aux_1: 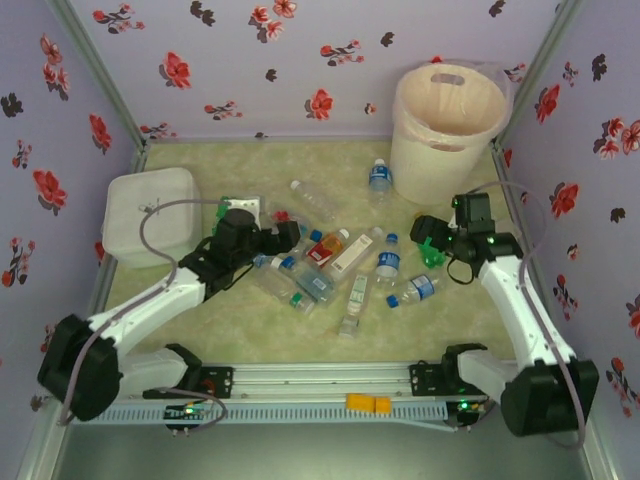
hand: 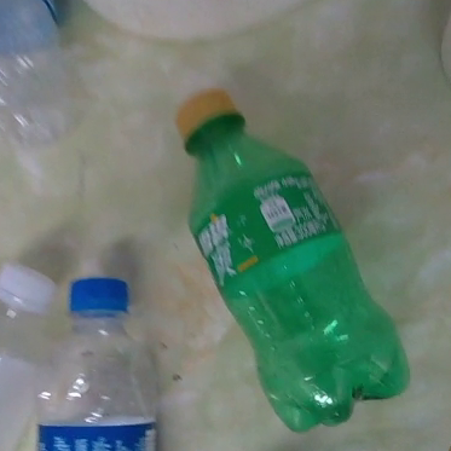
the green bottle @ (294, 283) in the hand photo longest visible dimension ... 6 inches
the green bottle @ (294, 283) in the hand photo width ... 2 inches
